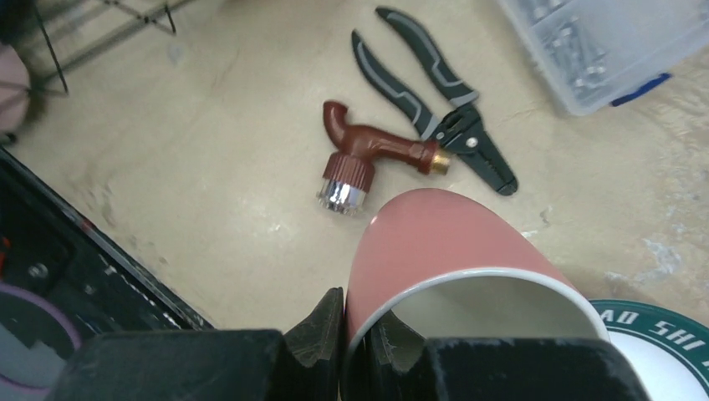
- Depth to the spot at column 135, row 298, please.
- 34.3 cm
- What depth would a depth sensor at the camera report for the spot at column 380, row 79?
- 28.2 cm
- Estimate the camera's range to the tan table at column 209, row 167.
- 32.4 cm
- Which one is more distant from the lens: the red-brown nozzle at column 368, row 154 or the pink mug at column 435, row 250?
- the red-brown nozzle
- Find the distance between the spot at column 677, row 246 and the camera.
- 26.5 cm
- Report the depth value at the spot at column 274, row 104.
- 30.9 cm
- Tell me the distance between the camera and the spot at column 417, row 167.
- 27.4 cm
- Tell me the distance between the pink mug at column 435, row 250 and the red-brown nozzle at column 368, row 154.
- 17.4 cm
